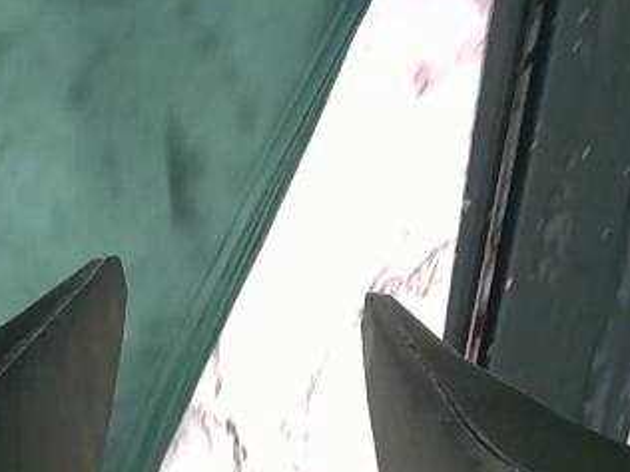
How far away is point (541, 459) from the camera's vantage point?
7.4cm

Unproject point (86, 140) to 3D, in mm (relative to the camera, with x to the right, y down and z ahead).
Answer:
(-66, -28, 222)

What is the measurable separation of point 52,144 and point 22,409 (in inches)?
5.65

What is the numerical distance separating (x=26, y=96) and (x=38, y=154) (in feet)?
0.055

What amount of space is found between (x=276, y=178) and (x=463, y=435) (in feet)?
0.541

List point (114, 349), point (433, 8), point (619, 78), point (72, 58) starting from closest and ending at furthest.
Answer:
point (114, 349) → point (72, 58) → point (433, 8) → point (619, 78)

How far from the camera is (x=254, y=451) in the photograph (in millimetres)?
267

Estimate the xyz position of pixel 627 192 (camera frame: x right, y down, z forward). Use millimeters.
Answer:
(106, -15, 272)

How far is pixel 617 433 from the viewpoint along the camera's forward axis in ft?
0.977

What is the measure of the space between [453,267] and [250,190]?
7.5 cm

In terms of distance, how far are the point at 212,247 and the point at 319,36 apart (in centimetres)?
7.2

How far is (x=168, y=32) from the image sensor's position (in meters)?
0.219

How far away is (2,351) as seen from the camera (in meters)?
0.106

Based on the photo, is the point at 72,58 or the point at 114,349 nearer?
the point at 114,349

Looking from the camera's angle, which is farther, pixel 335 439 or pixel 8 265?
pixel 335 439

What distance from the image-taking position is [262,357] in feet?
0.845

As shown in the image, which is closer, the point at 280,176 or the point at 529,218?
the point at 280,176

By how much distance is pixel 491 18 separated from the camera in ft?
0.797

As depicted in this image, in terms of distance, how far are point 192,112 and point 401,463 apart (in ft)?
0.492

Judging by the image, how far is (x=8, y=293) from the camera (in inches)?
9.03

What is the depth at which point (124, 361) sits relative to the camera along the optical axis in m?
0.244

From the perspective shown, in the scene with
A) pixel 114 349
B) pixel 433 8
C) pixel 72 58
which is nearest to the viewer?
pixel 114 349

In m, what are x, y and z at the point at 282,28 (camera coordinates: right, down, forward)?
(-0.010, -0.061, 0.227)
